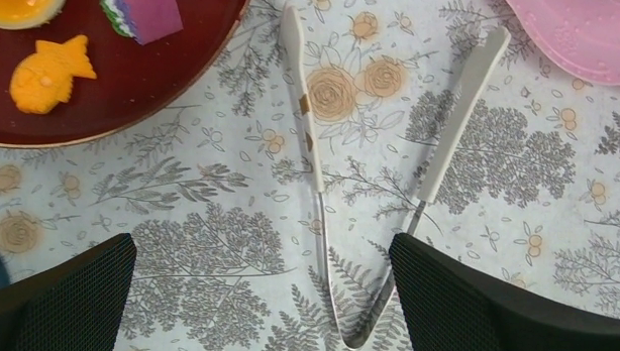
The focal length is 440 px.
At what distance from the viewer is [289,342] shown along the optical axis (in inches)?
12.15

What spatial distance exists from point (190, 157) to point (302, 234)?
96mm

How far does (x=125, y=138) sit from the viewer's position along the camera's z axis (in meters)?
0.293

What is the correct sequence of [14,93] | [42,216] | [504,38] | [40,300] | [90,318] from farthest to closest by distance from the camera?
[504,38], [42,216], [14,93], [90,318], [40,300]

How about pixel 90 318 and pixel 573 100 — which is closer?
pixel 90 318

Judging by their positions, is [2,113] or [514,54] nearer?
[2,113]

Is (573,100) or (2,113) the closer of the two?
(2,113)

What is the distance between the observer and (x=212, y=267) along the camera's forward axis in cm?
30.1

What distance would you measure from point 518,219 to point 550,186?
0.035 meters

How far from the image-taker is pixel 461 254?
32.6cm

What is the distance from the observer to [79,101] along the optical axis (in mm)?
285

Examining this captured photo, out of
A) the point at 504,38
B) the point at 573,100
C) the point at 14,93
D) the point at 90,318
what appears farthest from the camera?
the point at 573,100

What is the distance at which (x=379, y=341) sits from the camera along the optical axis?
318 mm

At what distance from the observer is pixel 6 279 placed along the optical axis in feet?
0.900

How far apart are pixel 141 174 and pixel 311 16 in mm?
164

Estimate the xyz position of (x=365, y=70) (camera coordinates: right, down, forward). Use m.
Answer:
(0.038, -0.075, 0.316)

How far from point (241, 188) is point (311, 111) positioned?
7.3 centimetres

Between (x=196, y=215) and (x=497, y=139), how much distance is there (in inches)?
8.85

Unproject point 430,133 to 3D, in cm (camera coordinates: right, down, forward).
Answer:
(8.6, -3.0, 32.3)

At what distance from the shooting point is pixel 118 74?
0.289 meters

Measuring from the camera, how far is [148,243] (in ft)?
0.968

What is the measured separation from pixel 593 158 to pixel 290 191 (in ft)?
0.745

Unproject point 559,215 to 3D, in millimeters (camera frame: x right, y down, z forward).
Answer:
(184, 30, 336)
